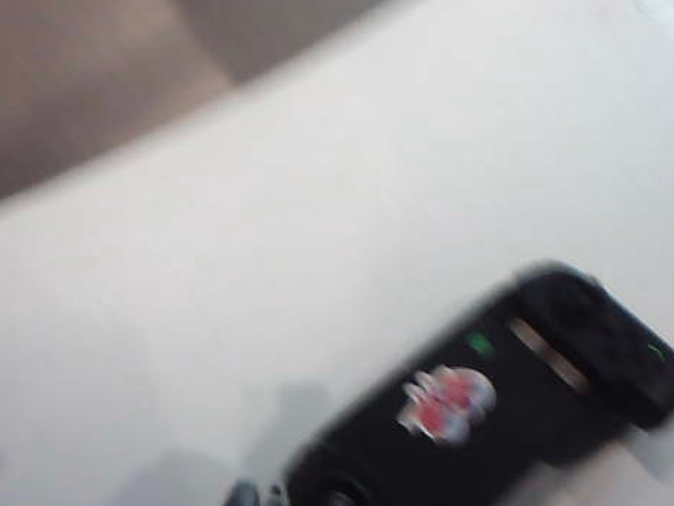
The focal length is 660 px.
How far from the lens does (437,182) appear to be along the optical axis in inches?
17.26

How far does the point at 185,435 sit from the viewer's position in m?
0.342

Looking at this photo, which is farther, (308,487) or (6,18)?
(6,18)

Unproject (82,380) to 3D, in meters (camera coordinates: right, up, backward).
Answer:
(-0.134, -0.067, -0.346)

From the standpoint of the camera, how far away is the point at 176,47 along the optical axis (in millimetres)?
1397

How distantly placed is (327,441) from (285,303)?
94 millimetres

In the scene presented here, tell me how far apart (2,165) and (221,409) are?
1.059 m

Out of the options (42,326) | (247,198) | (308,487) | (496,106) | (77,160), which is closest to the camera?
(308,487)

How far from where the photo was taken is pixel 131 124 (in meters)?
1.295

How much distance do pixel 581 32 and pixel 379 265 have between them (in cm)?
27.1

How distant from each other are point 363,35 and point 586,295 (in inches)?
9.78

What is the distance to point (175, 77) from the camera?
136.0cm

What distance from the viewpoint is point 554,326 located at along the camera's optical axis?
14.06 inches

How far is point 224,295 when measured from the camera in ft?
1.244

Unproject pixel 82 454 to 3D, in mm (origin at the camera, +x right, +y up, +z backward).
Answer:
(-128, -101, -330)

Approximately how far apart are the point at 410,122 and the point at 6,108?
1.085 m

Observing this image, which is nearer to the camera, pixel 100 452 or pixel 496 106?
pixel 100 452

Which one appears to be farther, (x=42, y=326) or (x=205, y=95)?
(x=205, y=95)

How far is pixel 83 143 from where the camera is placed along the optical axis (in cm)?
126.1

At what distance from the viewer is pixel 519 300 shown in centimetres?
36.5

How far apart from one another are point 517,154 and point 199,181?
21.8 cm

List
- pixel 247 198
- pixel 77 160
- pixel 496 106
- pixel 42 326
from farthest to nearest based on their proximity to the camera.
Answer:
pixel 77 160, pixel 496 106, pixel 247 198, pixel 42 326

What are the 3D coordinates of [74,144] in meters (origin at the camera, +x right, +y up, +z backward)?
(-0.503, 0.208, -1.257)
